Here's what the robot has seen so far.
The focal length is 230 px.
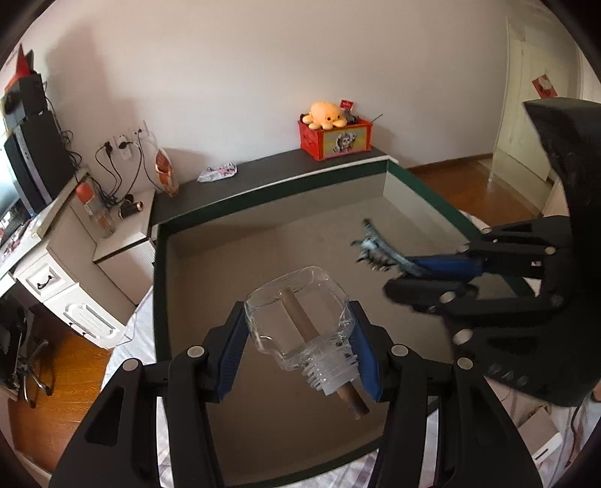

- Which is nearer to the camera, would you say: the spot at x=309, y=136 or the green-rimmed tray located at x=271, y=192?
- The green-rimmed tray located at x=271, y=192
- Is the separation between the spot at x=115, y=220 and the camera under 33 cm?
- No
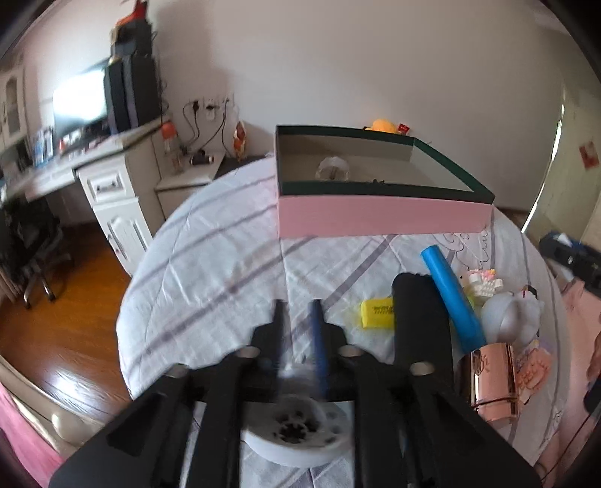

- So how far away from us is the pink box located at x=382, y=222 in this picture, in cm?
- Approx. 22.0 cm
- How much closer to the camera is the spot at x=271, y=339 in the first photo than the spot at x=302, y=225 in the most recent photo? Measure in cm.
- 11.6 cm
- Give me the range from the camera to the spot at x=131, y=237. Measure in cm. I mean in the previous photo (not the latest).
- Approx. 73.6 cm
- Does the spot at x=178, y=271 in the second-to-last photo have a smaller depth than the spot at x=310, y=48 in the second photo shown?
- Yes
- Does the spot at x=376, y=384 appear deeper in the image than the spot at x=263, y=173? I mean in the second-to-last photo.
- No
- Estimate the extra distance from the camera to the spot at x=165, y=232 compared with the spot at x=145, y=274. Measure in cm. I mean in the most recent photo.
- Approx. 4.8 cm
